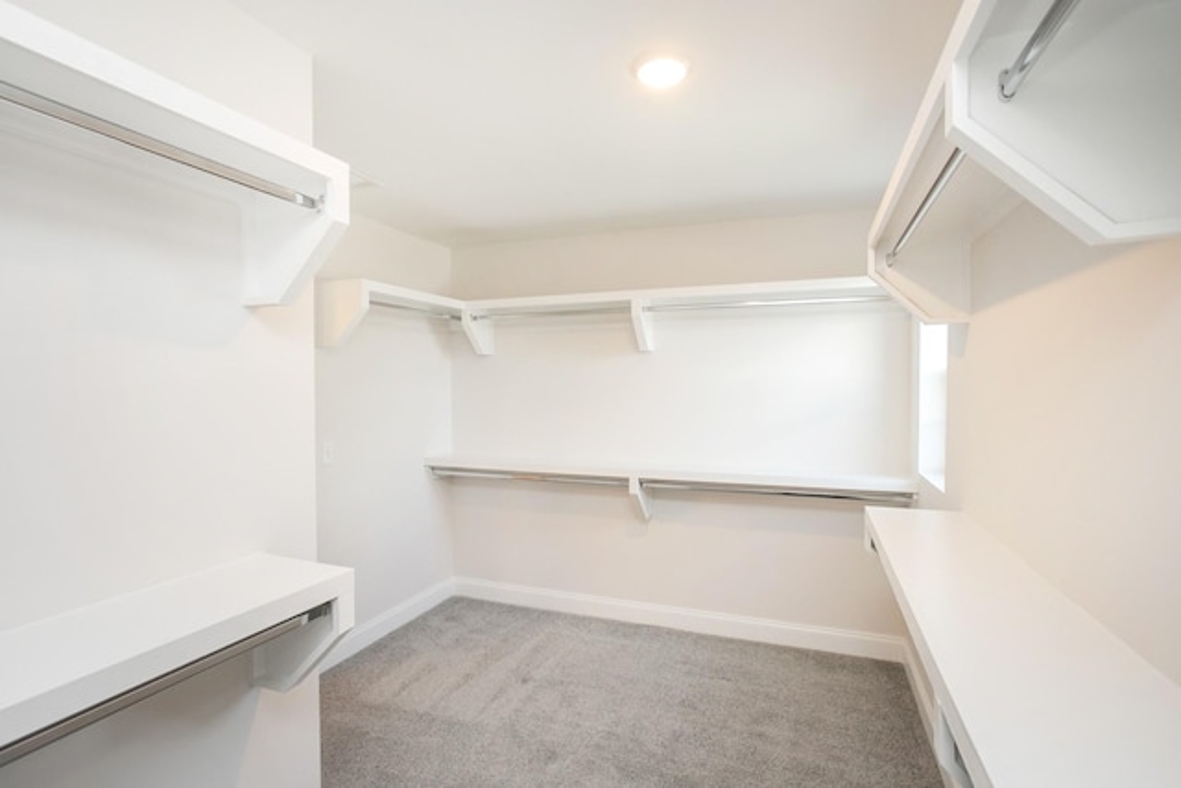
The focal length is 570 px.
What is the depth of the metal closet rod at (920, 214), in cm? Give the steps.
Opposite edges: (961, 149), (887, 265)
Physical span ~ 30.3 cm
Span in pixels = sqrt((961 - 887)**2 + (265 - 149)**2) = 138 px
Depth = focal length * physical span / span in pixels = 570 * 30.3 / 138 = 125.2 cm
